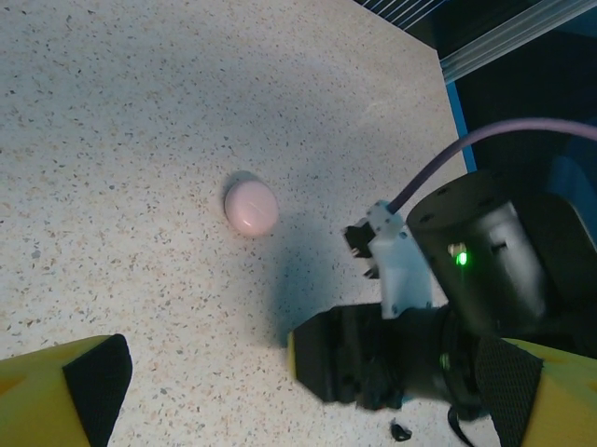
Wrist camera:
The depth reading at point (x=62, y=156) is two hundred thirty-five millimetres.
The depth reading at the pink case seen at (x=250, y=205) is three hundred millimetres.
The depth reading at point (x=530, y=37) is six hundred twenty-eight millimetres.
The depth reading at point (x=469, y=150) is seven hundred five millimetres.
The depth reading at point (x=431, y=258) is one hundred fifty-nine millimetres.
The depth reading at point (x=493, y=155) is six hundred ninety-two millimetres.
